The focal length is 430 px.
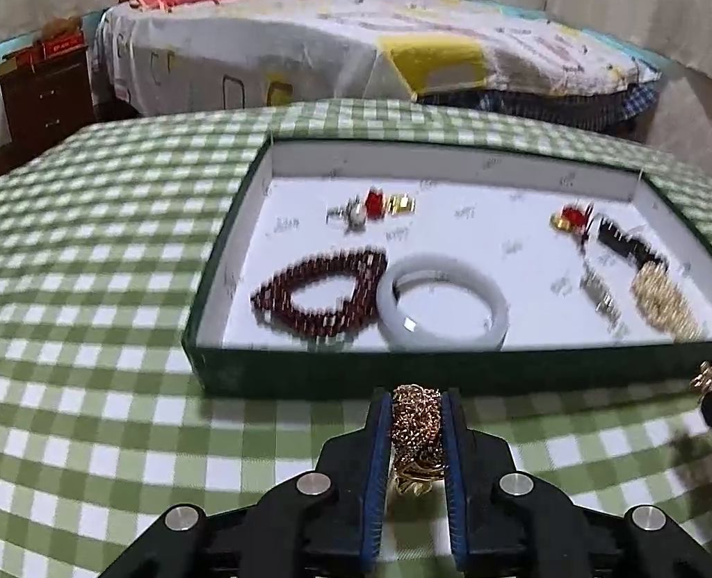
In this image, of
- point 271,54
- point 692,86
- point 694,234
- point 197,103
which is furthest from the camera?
point 692,86

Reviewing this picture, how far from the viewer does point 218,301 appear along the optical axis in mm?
202

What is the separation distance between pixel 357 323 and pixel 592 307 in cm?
14.1

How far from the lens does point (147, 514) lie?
13.7 centimetres

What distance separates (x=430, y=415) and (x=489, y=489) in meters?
0.044

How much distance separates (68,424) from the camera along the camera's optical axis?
0.163m

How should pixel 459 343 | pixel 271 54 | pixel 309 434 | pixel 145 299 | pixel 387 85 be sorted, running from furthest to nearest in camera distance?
pixel 271 54 → pixel 387 85 → pixel 145 299 → pixel 459 343 → pixel 309 434

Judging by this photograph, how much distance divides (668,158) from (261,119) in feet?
1.978

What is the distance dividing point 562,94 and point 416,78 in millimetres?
498

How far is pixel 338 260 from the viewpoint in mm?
238

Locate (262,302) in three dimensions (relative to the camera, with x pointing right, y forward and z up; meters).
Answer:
(-0.047, 0.213, -0.007)

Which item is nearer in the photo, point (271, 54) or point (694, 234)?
point (694, 234)

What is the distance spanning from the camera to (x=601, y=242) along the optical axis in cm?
27.9

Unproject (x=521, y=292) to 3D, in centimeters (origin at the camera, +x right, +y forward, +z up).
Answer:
(9.6, 23.7, -0.2)

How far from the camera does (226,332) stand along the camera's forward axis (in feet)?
0.678

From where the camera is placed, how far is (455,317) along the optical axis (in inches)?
8.67

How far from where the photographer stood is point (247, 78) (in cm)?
74.0

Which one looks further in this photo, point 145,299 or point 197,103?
point 197,103

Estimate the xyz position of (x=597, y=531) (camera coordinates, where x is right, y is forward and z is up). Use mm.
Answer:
(44, 62, -46)

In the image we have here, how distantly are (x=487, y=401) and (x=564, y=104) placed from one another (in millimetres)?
953

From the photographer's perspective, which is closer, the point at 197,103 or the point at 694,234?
the point at 694,234

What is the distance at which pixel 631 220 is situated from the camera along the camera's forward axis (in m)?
0.312

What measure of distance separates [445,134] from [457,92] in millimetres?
290
